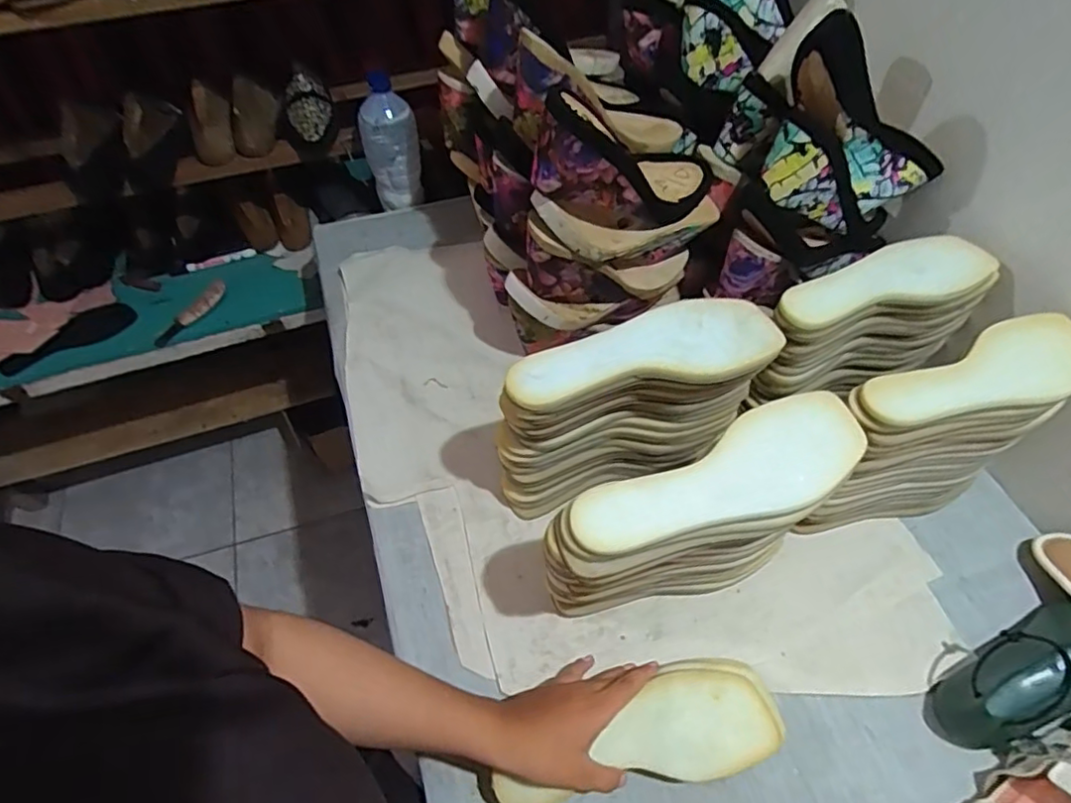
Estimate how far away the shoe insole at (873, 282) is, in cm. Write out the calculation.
Edge pixels: (774, 311), (993, 256)
Real size ~ 22.7 cm
Apparent size = sqrt((993 - 774)**2 + (311 - 256)**2) = 226 px
Focal length ~ 600 px
Distance = focal length * real size / apparent size = 600 * 22.7 / 226 = 60.3 cm
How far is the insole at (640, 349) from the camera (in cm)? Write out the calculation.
Edge pixels: (505, 379), (782, 333)
Real size ~ 24.1 cm
Apparent size = sqrt((782 - 505)**2 + (379 - 333)**2) = 281 px
Distance = focal length * real size / apparent size = 600 * 24.1 / 281 = 51.5 cm
